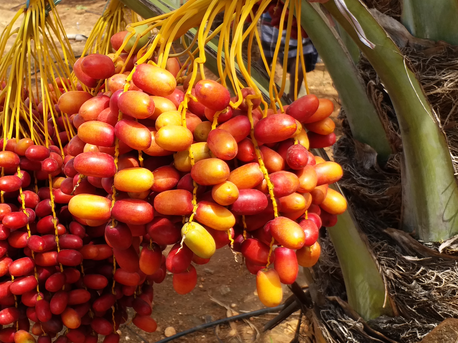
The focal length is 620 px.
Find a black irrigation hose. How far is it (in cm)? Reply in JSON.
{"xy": [231, 320], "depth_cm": 200.6}
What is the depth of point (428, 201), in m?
1.296
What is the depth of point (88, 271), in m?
1.392
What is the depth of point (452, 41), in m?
1.329
